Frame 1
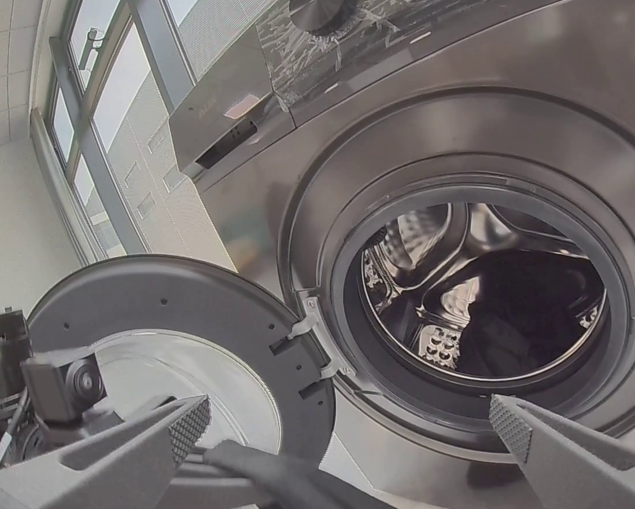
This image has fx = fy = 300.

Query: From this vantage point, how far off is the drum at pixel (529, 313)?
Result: 466 millimeters
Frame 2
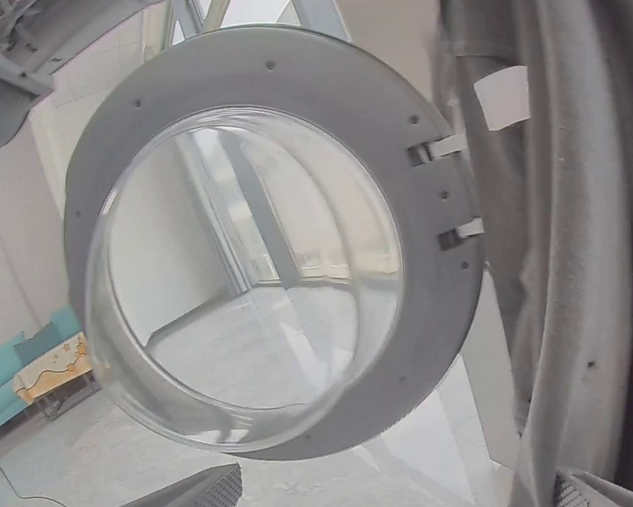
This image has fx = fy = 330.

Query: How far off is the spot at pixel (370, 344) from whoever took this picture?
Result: 297 millimeters
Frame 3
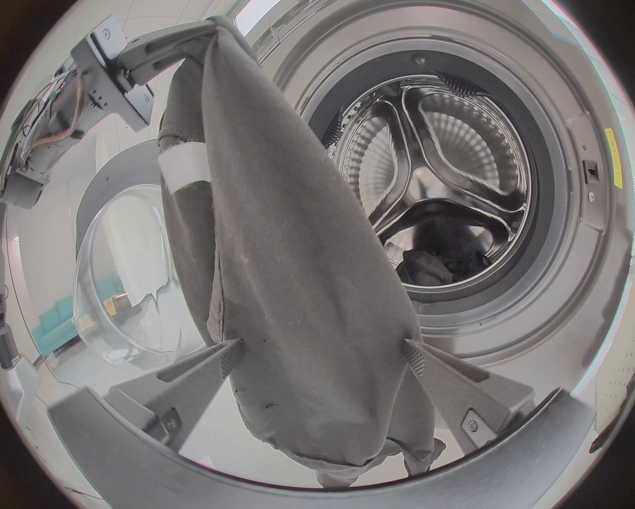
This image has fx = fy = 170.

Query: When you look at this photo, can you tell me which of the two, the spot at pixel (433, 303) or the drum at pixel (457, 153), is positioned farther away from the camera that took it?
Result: the drum at pixel (457, 153)
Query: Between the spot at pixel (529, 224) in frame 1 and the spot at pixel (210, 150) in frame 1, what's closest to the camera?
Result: the spot at pixel (210, 150) in frame 1
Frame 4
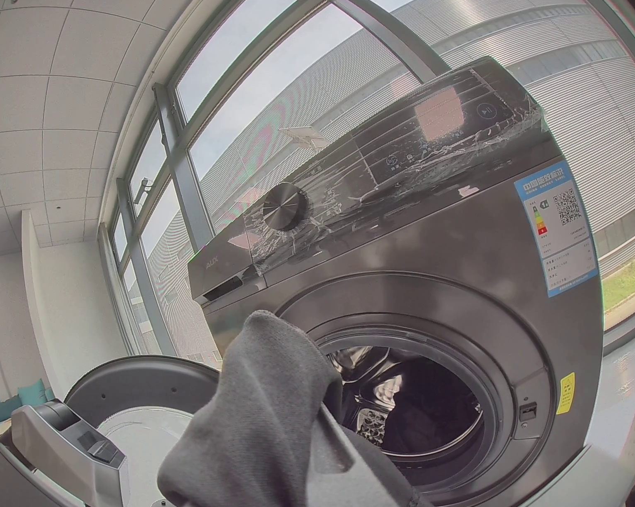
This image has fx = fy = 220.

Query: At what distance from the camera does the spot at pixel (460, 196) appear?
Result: 178 millimeters
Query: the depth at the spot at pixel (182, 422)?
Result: 241 millimeters
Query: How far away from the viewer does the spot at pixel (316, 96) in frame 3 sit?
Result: 151 millimeters
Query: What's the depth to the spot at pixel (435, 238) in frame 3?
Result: 376 millimeters
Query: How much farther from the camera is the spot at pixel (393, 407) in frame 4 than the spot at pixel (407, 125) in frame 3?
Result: 179 millimeters
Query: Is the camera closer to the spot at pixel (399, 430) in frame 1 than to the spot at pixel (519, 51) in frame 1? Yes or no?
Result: no
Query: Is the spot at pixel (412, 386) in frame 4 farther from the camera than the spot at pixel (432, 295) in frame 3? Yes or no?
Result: yes
